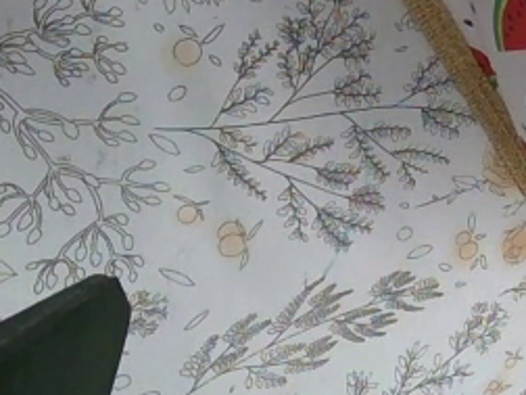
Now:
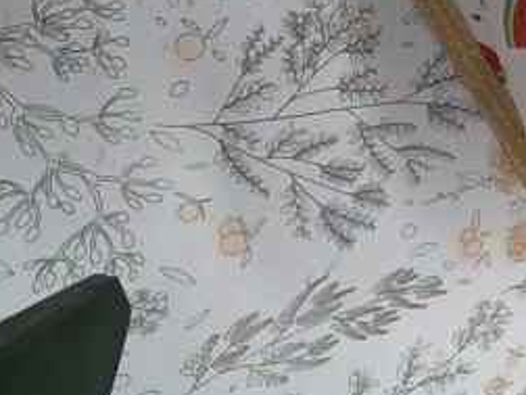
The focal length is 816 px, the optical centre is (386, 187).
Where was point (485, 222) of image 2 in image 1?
[480, 225]
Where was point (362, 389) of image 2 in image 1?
[360, 391]
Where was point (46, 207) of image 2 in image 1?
[48, 209]
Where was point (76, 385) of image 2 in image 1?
on the gripper
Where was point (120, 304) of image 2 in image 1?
on the gripper
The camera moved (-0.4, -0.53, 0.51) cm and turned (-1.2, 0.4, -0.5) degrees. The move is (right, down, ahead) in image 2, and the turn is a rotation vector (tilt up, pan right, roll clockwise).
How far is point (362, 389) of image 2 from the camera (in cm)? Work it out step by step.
Match in image 1: (360, 391)
Lens distortion: small
Without the rotation = (360, 391) rotated by (1.2, -0.4, 0.5) degrees = (353, 373)
Disparity in y = 373 - 389 = -16 px
Pixels from centre = 373 - 187 = 186 px
Depth = (focal length * move down - pixels from centre * move ahead) / disparity = (816 * (-0.53) - 186 * 0.51) / (-16) = (-432.48 - 94.86) / (-16) = -527.34 / (-16) = 33.0 cm
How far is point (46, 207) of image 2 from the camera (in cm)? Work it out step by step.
Match in image 1: (48, 209)
Lens distortion: small
Without the rotation = (48, 209) rotated by (1.2, -0.4, 0.5) degrees = (41, 189)
Disparity in y = 189 - 207 = -18 px
Pixels from centre = 189 - 187 = 2 px
Depth = (focal length * move down - pixels from centre * move ahead) / disparity = (816 * (-0.53) - 2 * 0.51) / (-18) = (-432.48 - 1.02) / (-18) = -433.5 / (-18) = 24.1 cm
